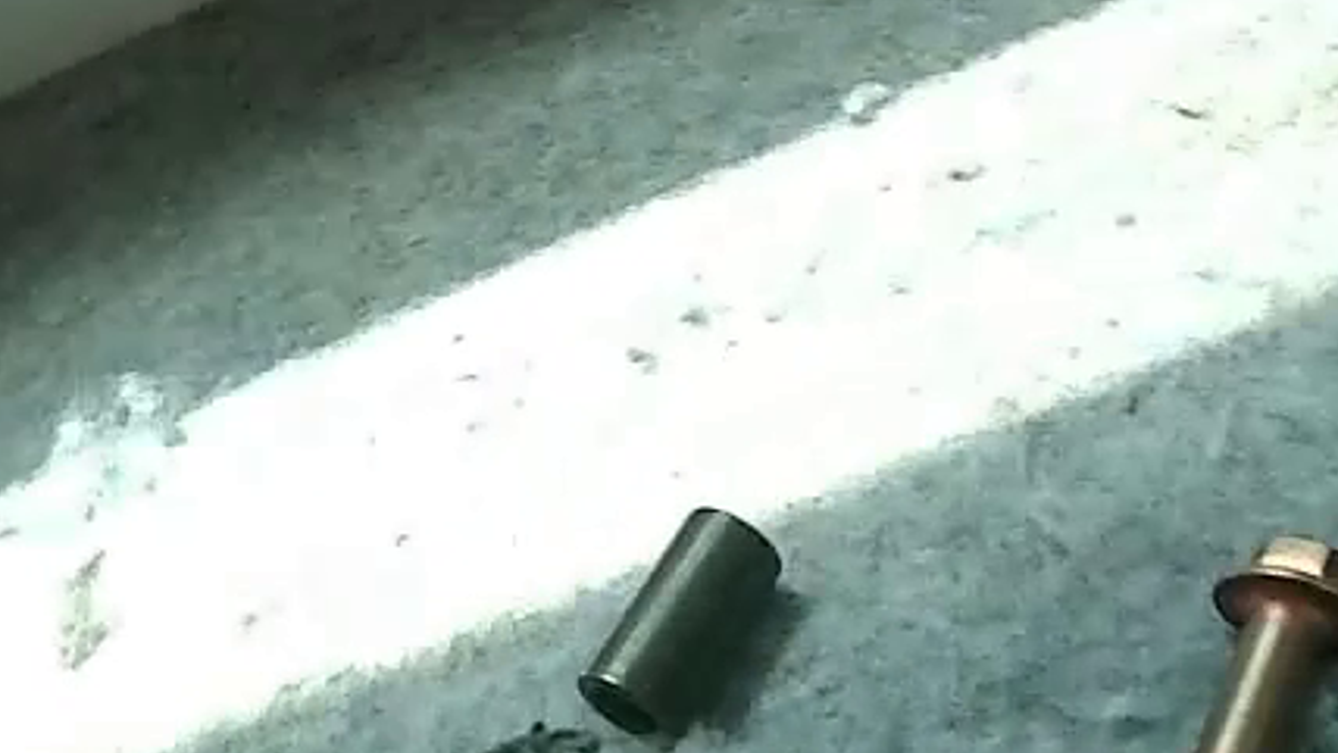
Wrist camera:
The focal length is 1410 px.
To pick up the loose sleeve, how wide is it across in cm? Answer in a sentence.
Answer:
The width of the loose sleeve is 2 cm.
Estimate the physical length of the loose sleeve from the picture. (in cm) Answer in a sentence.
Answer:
A ruler laid along the loose sleeve would read about 4 cm.
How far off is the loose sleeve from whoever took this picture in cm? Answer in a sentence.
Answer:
The distance between the camera and the loose sleeve comes out to 21 cm.
